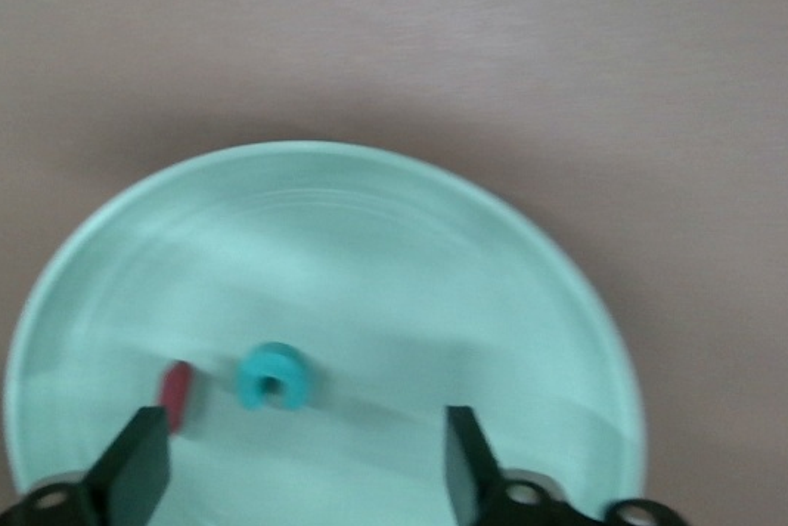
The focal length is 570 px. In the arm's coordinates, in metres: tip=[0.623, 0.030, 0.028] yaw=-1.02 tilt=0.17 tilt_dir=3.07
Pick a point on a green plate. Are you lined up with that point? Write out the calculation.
Green plate: pixel (421, 296)
Where the gripper would land: (321, 370)
Offset right in the image ≈ 0.033 m
Offset up in the image ≈ 0.028 m
Image right, in the arm's axes = (cos(yaw), sin(yaw)) = (cos(-1.02), sin(-1.02)) = (0.523, -0.852)
Image up, in the arm's axes = (-sin(yaw), cos(yaw)) = (0.852, 0.523)
Move = offset right × image right + offset up × image up = 0.033 × (0.523, -0.852) + 0.028 × (0.852, 0.523) = (0.041, -0.013) m
New position = tip + move = (0.623, 0.030) + (0.041, -0.013) = (0.664, 0.017) m
Distance to move = √(0.041² + (-0.013)²) = 0.043 m
Lined up (within 0.02 m)? 0.043 ≥ 0.02, so no
